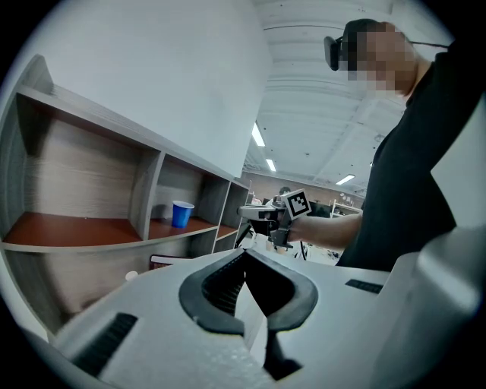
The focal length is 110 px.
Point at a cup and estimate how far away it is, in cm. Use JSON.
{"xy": [182, 213], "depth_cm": 33.6}
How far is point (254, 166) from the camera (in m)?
4.81
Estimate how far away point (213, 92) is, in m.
0.41
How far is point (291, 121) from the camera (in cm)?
200.2
